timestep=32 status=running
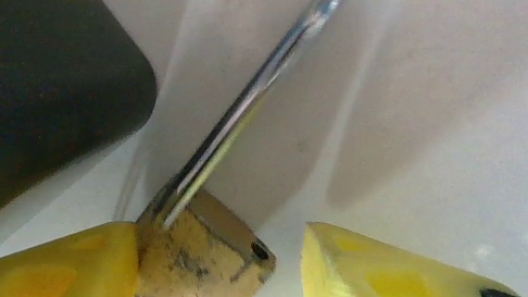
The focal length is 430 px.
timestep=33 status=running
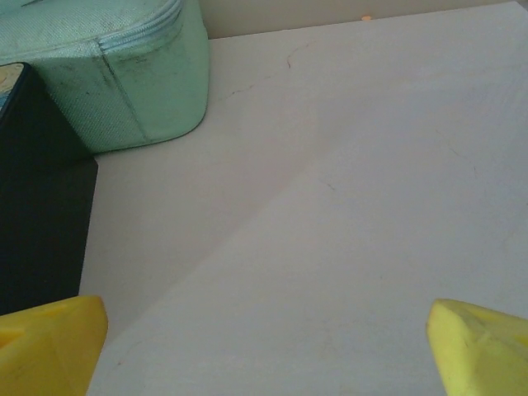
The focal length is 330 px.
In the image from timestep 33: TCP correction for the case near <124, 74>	9.5 cm to the left, 4.9 cm up
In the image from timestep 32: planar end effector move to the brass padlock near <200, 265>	0.4 cm to the left, 0.1 cm down
